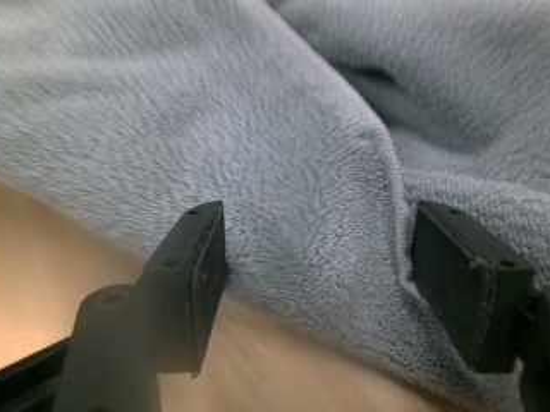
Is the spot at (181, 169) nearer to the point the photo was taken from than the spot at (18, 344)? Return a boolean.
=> true
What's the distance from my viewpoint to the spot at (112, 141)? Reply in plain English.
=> Depth: 13.2 centimetres.
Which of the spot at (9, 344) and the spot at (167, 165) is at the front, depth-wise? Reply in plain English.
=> It looks like the spot at (167, 165) is nearer.
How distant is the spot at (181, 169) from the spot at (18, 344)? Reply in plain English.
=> I'd say 10.4 centimetres.
